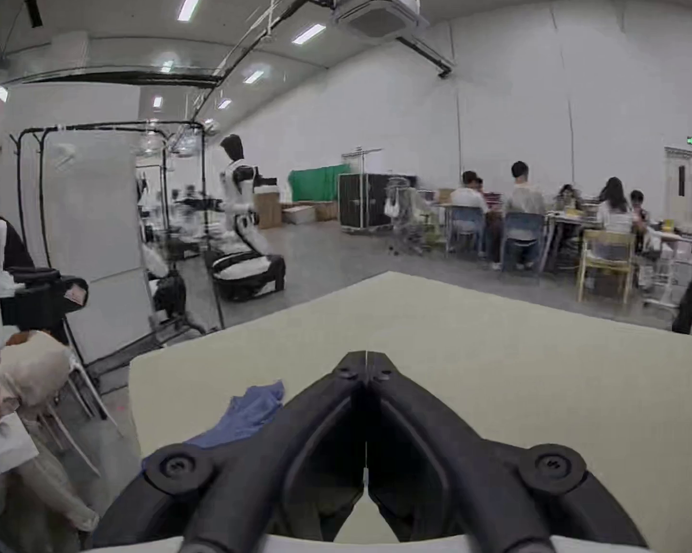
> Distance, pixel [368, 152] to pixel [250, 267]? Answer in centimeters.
627.6 centimeters
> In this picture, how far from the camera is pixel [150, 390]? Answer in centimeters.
64.6 centimeters
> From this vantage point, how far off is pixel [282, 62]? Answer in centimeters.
679.0 centimeters
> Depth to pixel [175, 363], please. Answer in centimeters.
78.7 centimeters
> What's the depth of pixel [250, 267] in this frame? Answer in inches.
96.2 inches
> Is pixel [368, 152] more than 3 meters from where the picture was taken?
yes
